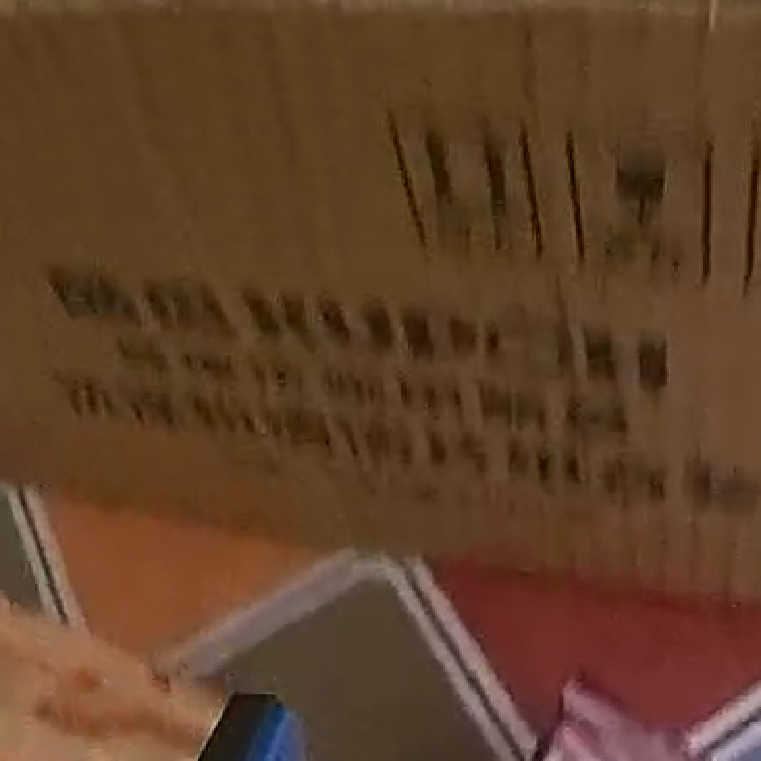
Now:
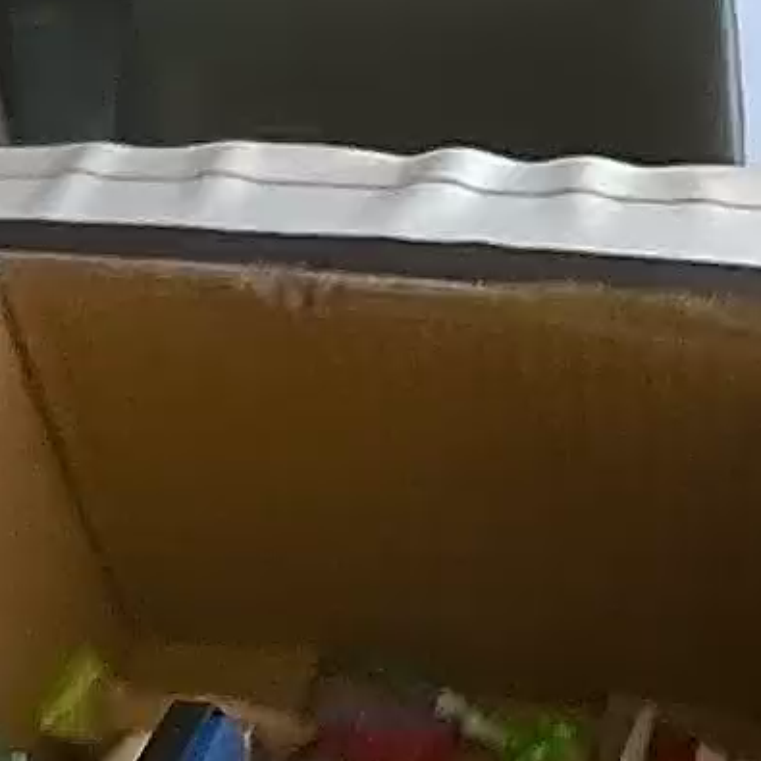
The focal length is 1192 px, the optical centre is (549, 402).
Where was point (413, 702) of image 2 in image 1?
hidden
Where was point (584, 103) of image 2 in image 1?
out of view
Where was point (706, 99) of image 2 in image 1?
out of view
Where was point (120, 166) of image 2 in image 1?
out of view
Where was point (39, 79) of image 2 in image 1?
out of view
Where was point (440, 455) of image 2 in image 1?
out of view
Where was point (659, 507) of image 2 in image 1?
out of view
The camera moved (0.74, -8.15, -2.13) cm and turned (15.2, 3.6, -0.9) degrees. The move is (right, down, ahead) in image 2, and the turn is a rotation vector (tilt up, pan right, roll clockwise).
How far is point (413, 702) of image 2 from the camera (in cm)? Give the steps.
Same point in image 1: hidden, so can't triangulate
Estimated depth ≈ 33.9 cm
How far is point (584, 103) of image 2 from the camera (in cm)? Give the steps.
Same point in image 1: out of view, so can't triangulate
Estimated depth ≈ 63.5 cm
